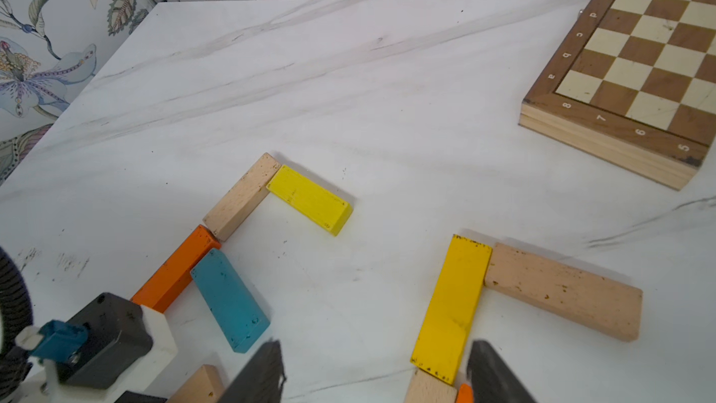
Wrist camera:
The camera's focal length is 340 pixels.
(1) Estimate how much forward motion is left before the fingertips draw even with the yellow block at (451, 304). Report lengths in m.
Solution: 0.111
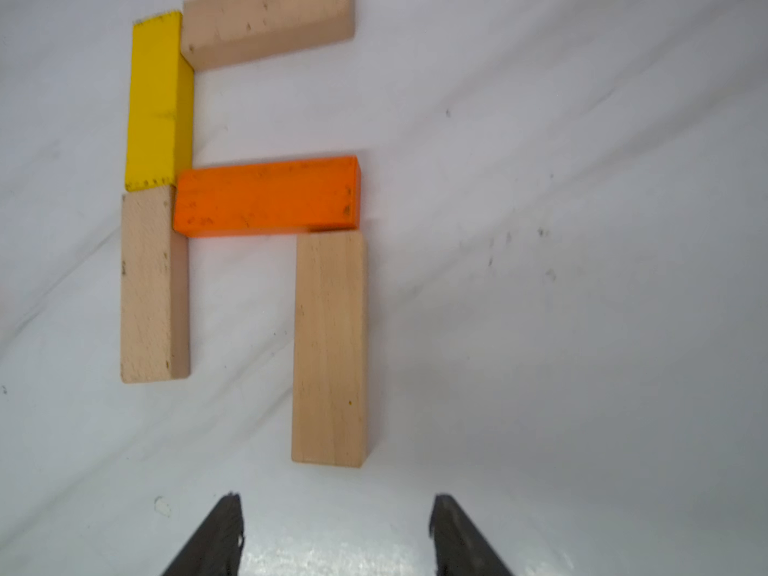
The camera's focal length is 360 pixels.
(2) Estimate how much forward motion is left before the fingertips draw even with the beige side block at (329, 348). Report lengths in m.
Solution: 0.063
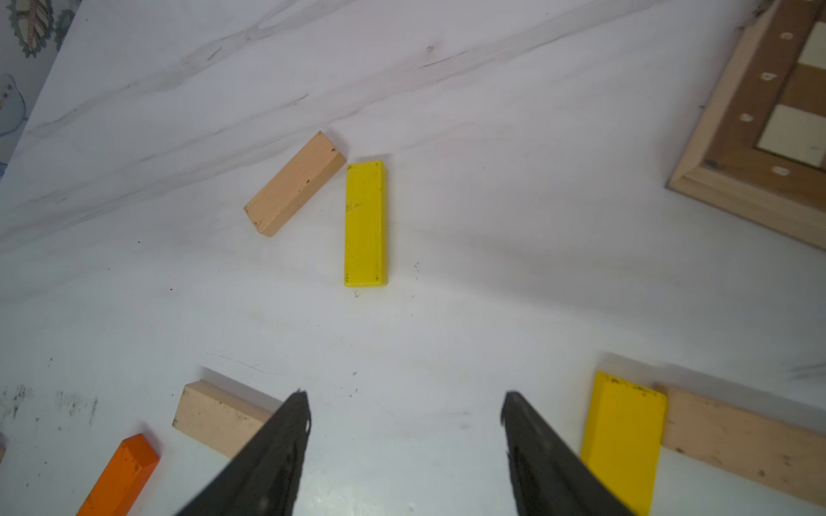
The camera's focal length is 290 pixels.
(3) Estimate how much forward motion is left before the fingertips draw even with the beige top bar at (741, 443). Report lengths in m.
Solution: 0.026
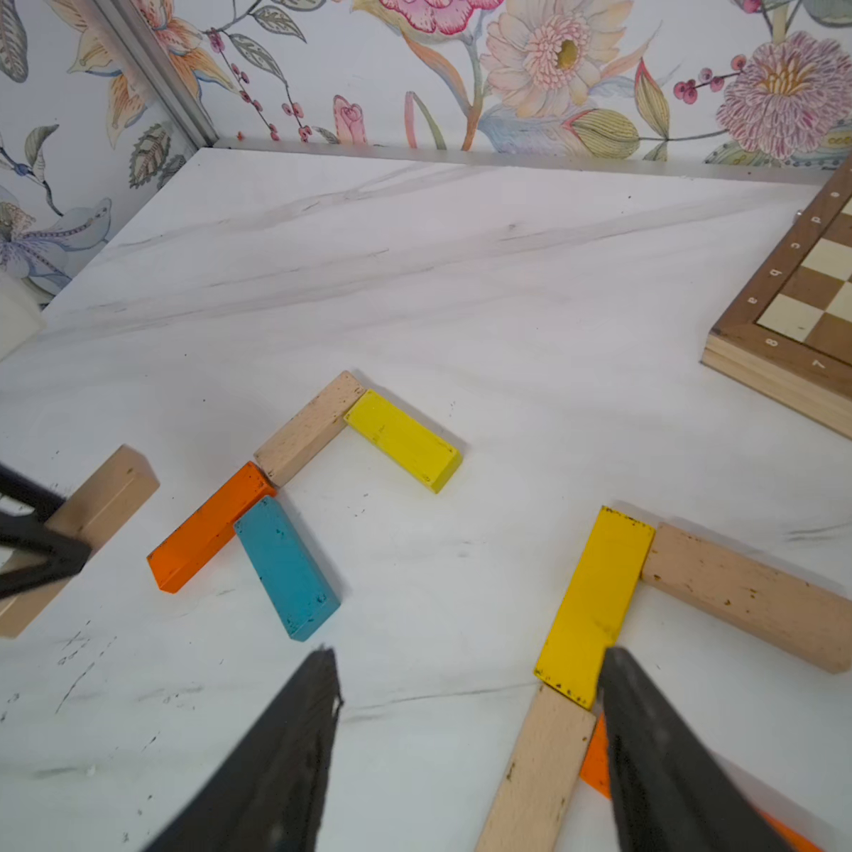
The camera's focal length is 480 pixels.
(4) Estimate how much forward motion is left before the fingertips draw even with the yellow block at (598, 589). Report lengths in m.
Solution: 0.119
